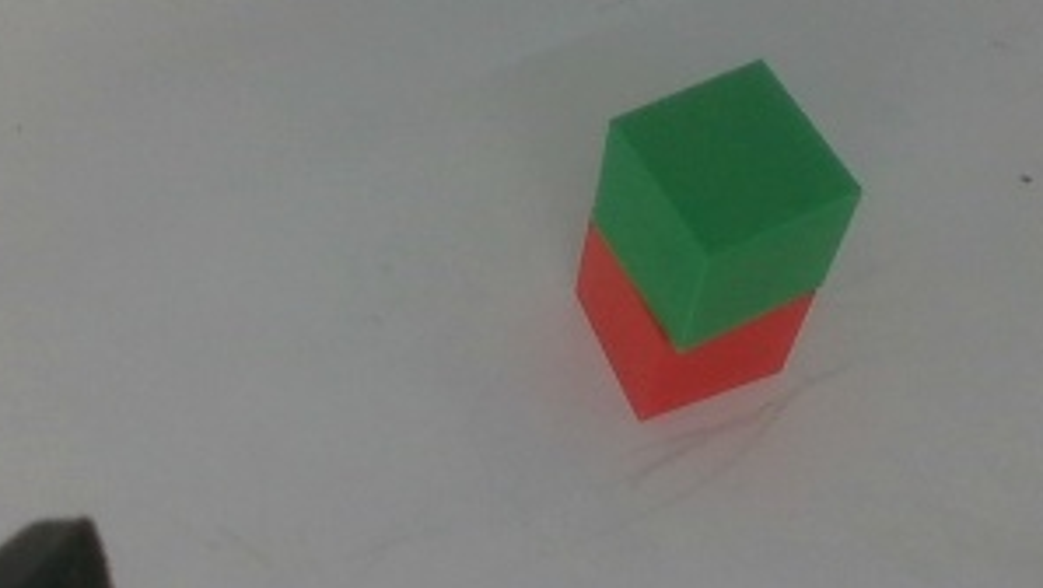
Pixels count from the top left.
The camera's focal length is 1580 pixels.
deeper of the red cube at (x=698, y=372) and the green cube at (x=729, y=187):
the red cube
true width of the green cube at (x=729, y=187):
7 centimetres
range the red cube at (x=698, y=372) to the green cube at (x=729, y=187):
9 centimetres
